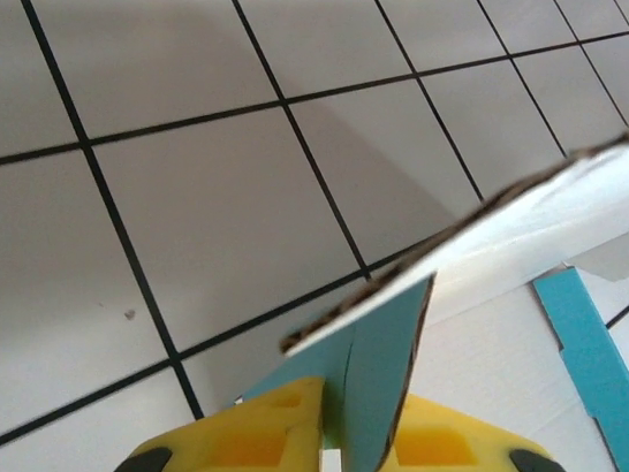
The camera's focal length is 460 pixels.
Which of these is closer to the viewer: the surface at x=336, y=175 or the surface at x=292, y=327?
surface at x=292, y=327
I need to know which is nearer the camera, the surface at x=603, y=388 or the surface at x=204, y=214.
surface at x=204, y=214
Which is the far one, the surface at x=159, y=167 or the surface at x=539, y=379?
surface at x=539, y=379
